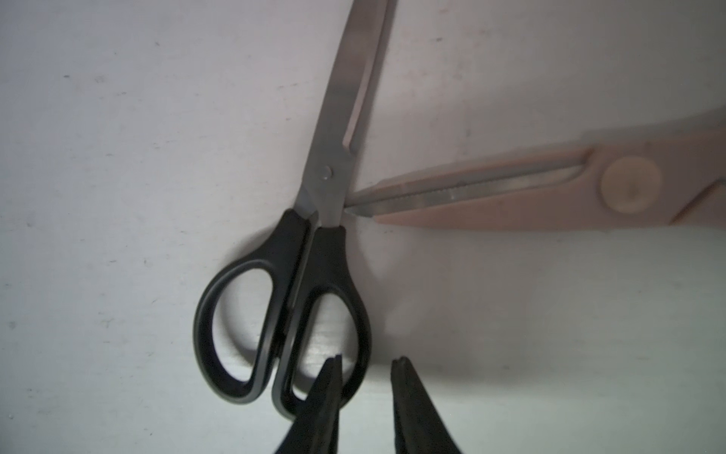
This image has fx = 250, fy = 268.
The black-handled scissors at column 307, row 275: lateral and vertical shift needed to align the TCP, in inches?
The move is 0.8 inches left and 1.2 inches up.
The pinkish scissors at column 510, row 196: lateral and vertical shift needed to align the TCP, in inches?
The move is 1.9 inches right and 2.3 inches up.
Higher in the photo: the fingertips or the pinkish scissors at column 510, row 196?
The pinkish scissors at column 510, row 196 is higher in the photo.
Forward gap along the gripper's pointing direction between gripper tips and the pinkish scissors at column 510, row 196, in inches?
I'd say 0.7 inches.
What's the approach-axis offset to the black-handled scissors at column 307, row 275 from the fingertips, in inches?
Around 0.5 inches forward.
